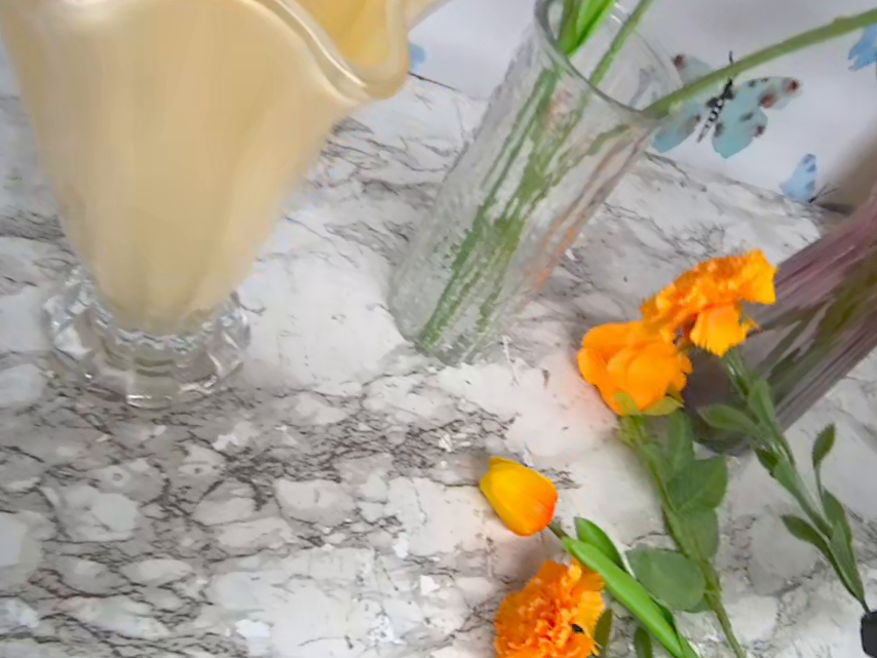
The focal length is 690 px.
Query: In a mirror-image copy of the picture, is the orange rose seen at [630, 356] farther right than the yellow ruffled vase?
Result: No.
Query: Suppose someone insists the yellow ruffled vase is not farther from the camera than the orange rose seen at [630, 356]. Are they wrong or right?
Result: Right.
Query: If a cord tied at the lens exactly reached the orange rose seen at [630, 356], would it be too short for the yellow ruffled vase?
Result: No.
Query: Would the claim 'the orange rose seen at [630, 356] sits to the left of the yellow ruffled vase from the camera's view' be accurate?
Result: No.
